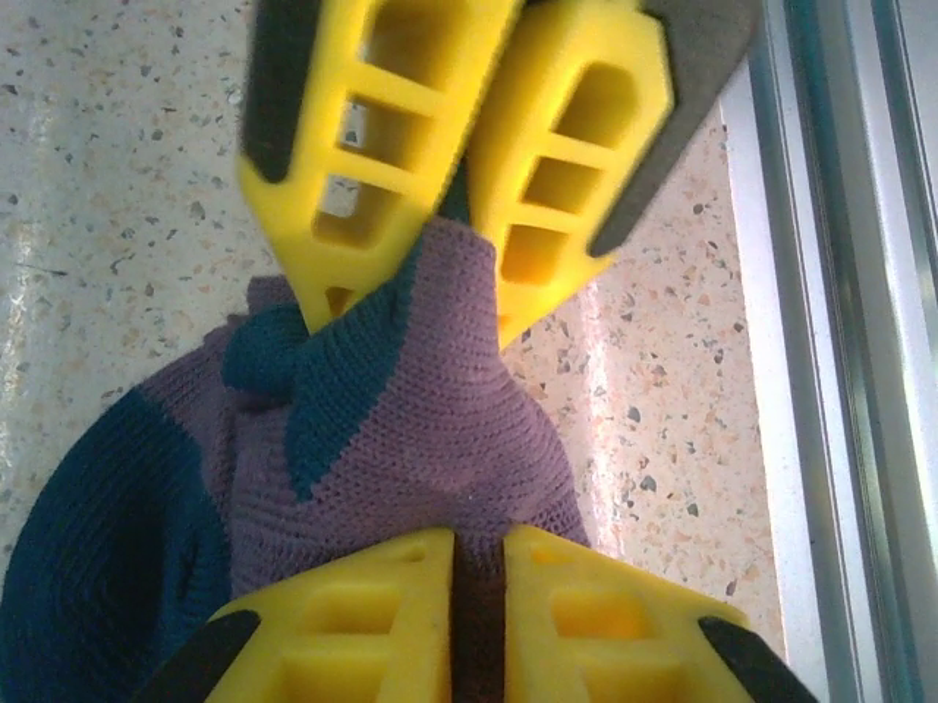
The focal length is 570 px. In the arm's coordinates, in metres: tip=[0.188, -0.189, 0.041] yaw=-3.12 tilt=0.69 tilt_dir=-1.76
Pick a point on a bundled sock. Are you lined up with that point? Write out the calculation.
Bundled sock: at (282, 450)
Going straight down, the gripper lands at: (476, 560)
Offset right in the image ≈ -0.031 m
Offset up in the image ≈ 0.017 m
Image right, in the arm's axes = (cos(yaw), sin(yaw)) = (cos(-3.12), sin(-3.12)) = (-1.000, -0.022)
Image up, in the arm's axes = (-sin(yaw), cos(yaw)) = (0.022, -1.000)
Move = offset right × image right + offset up × image up = -0.031 × (-1.000, -0.022) + 0.017 × (0.022, -1.000) = (0.031, -0.016) m
Target = tip + move = (0.188, -0.189) + (0.031, -0.016) = (0.219, -0.205) m
Length of the move = √(0.031² + (-0.016)²) = 0.035 m
Lined up (within 0.02 m)? 0.035 ≥ 0.02, so no
